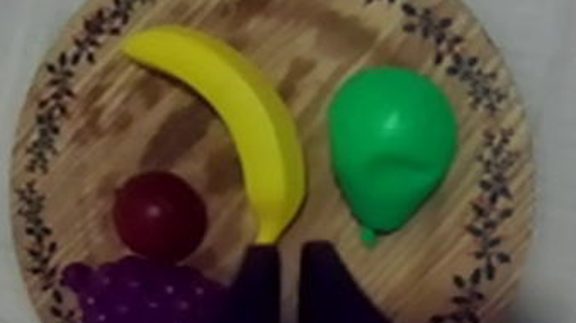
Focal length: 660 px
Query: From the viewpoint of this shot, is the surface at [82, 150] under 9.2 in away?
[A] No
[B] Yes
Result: [A]
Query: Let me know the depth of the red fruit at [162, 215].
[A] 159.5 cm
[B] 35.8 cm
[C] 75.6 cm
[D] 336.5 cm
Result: [B]
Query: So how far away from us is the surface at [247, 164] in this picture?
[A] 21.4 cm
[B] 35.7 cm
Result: [B]
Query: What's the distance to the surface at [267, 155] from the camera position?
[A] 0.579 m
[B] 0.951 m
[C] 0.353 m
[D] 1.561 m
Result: [C]
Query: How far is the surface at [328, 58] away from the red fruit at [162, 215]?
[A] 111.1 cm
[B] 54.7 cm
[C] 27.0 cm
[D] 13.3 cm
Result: [D]
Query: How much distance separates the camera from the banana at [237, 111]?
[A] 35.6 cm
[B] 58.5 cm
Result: [A]
